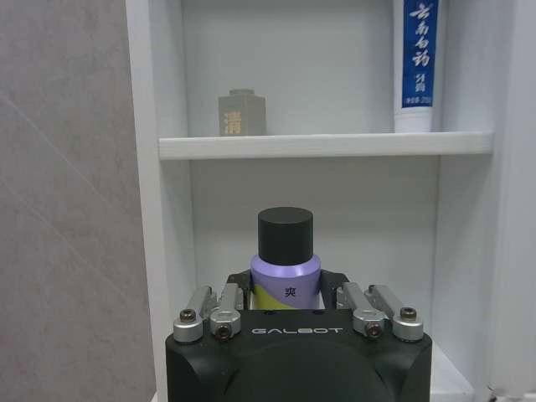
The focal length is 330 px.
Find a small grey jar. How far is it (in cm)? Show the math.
Pixel: (242, 112)
Edge pixels: (219, 112), (265, 112)
Apparent size = 265 − 219 = 46 px
True size ≈ 4.4 cm
Depth = focal length × true size / apparent size = 330 × 4.4 / 46 = 31.6 cm
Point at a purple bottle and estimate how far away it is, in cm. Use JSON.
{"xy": [286, 280], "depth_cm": 18.3}
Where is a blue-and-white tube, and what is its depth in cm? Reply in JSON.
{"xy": [417, 63], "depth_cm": 28.9}
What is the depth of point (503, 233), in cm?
24.1
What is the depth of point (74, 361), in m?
0.390
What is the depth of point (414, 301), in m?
0.367
